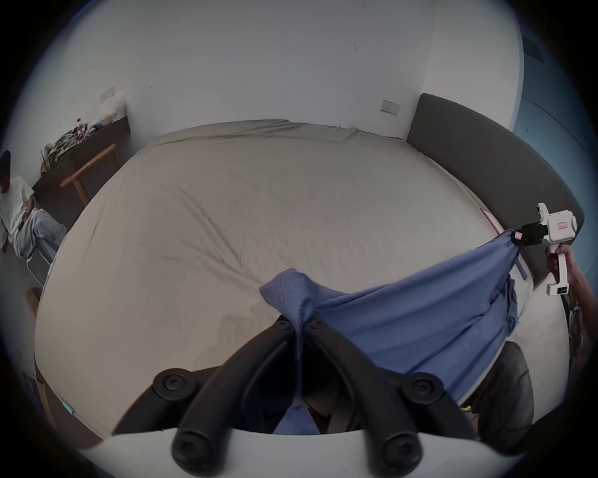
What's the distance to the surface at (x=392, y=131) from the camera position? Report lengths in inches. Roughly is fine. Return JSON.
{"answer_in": 47}
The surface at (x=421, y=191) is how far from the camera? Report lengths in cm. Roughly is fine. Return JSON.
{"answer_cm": 56}
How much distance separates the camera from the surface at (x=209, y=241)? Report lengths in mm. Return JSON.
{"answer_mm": 304}
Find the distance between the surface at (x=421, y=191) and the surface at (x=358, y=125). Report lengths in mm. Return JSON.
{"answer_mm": 911}
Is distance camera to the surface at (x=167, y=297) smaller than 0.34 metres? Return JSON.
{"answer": true}
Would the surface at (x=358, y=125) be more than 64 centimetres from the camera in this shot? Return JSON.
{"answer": true}
